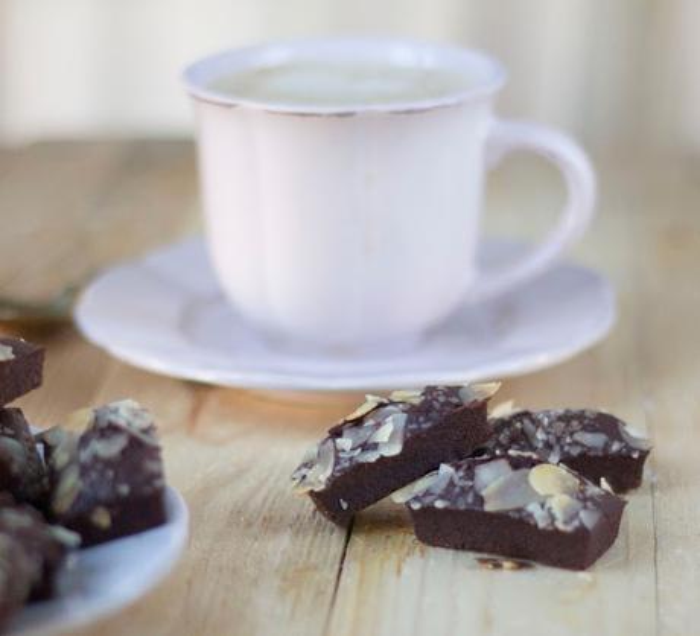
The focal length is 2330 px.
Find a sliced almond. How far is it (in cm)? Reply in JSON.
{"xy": [510, 492], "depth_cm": 51.9}
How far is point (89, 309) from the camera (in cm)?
66.0
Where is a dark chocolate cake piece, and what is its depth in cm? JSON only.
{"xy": [513, 510], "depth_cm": 51.7}
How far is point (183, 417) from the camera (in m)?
0.613
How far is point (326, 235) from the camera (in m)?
0.633
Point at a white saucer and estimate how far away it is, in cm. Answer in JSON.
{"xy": [232, 353], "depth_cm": 64.1}
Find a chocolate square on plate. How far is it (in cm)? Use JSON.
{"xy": [107, 473], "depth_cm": 49.5}
